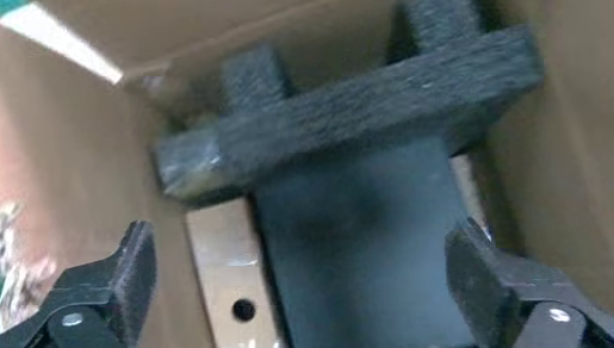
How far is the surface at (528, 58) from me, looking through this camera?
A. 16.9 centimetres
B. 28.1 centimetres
B
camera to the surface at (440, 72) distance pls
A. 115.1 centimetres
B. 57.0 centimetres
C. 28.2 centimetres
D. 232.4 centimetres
C
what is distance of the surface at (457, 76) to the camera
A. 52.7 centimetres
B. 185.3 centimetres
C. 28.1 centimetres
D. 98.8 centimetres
C
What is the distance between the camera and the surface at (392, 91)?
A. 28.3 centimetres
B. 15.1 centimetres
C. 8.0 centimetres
A
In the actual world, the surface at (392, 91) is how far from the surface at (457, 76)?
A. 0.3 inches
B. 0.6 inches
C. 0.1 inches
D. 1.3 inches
D
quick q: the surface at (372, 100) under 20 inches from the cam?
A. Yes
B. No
A
